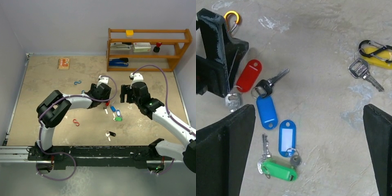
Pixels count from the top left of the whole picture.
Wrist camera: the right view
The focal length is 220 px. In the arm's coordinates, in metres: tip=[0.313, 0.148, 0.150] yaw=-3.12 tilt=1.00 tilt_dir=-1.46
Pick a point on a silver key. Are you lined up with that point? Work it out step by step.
Silver key: pixel (364, 73)
Going straight down, the gripper lands at: (323, 108)
Gap right in the picture ≈ 0.055 m
Gap up in the picture ≈ 0.046 m
Picture right, in the arm's axes = (cos(yaw), sin(yaw)) = (cos(-3.12), sin(-3.12)) = (-1.000, -0.022)
Picture up, in the arm's axes = (-sin(yaw), cos(yaw)) = (0.022, -1.000)
Move = gap right × picture right + gap up × picture up = 0.055 × (-1.000, -0.022) + 0.046 × (0.022, -1.000) = (-0.054, -0.047) m
Goal = tip + move = (0.313, 0.148) + (-0.054, -0.047) = (0.259, 0.101) m
Length of the move = √((-0.054)² + (-0.047)²) = 0.072 m
Lined up (within 0.02 m)? 0.072 ≥ 0.02, so no
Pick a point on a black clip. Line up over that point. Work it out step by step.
Black clip: pixel (381, 56)
Going straight down, the gripper lands at: (323, 108)
Gap right in the picture ≈ 0.075 m
Gap up in the picture ≈ 0.066 m
Picture right, in the arm's axes = (cos(yaw), sin(yaw)) = (cos(-3.12), sin(-3.12)) = (-1.000, -0.022)
Picture up, in the arm's axes = (-sin(yaw), cos(yaw)) = (0.022, -1.000)
Move = gap right × picture right + gap up × picture up = 0.075 × (-1.000, -0.022) + 0.066 × (0.022, -1.000) = (-0.074, -0.068) m
Goal = tip + move = (0.313, 0.148) + (-0.074, -0.068) = (0.239, 0.080) m
Length of the move = √((-0.074)² + (-0.068)²) = 0.100 m
Lined up before moving (within 0.02 m)? 0.100 ≥ 0.02, so no
